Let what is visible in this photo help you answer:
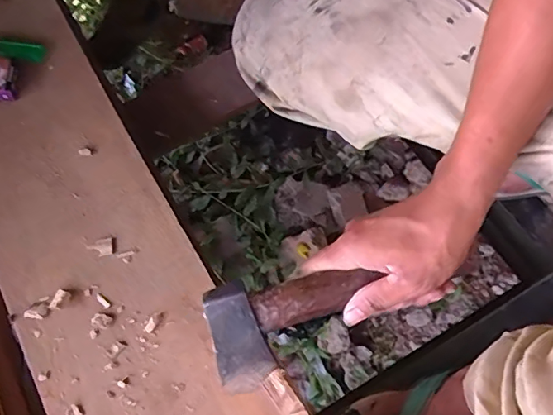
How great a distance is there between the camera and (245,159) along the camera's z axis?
162.2 centimetres

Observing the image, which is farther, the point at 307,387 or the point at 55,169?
the point at 307,387

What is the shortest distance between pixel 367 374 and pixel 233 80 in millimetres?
1065

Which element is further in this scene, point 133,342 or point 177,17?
point 177,17

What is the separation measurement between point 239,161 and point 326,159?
0.30m

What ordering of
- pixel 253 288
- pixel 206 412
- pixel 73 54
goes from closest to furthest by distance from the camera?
pixel 206 412
pixel 73 54
pixel 253 288

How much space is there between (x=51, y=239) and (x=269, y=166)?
3.818ft

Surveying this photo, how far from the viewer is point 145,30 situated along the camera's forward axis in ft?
4.39

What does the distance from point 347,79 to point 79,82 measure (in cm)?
32.7

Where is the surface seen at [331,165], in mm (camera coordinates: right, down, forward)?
(176, -133, 1594)

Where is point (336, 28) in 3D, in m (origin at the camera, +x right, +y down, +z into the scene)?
(0.056, -0.168, 0.469)

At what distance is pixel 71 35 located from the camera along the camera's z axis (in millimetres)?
605

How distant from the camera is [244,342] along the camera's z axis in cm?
39.6

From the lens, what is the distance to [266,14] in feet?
1.68

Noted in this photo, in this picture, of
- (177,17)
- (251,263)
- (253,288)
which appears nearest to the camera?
(253,288)

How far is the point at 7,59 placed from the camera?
0.57m

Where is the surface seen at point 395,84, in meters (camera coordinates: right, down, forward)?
(0.104, -0.108, 0.443)

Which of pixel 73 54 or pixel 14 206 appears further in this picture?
pixel 73 54

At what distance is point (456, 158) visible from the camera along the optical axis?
378 mm

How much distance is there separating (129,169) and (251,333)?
251mm

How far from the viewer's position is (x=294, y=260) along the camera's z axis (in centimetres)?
150.2

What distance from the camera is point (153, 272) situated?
0.50m

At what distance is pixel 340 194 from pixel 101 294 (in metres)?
1.15
